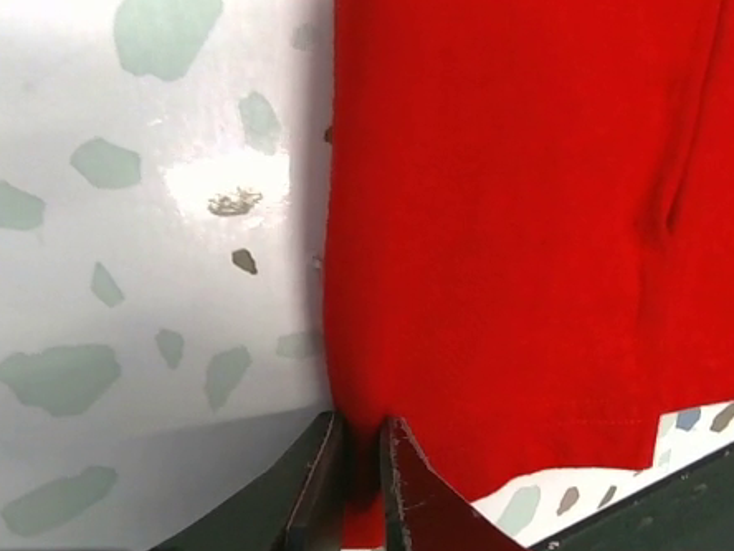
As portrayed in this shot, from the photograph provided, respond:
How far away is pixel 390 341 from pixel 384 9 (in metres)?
0.066

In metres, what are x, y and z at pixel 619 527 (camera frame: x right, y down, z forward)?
(0.091, 0.091, 0.222)

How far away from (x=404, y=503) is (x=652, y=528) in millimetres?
188

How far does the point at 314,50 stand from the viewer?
12.1 cm

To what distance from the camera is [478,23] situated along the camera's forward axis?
13.0 cm

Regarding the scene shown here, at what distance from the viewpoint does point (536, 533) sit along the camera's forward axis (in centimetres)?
20.2

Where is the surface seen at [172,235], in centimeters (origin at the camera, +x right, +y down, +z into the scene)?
(-3.5, -0.7, 11.9)

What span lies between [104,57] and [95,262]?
3.4cm

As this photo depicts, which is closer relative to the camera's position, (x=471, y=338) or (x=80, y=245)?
(x=80, y=245)

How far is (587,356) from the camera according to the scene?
173mm

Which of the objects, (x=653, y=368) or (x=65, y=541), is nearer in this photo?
(x=65, y=541)

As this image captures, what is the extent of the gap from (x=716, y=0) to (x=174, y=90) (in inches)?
5.21

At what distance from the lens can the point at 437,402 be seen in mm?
154

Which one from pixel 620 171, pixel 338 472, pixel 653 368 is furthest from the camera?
pixel 653 368

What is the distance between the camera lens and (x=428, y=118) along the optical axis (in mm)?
130

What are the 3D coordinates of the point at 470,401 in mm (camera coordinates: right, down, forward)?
(26, 32, 159)

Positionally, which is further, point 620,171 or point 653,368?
point 653,368

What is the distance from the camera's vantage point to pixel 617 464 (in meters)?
0.194

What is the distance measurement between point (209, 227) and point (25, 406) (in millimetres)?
46

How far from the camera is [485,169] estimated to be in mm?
141

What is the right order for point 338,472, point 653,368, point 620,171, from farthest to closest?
point 653,368 > point 620,171 > point 338,472

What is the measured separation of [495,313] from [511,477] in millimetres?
55

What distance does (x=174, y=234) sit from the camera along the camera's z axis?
0.392 ft
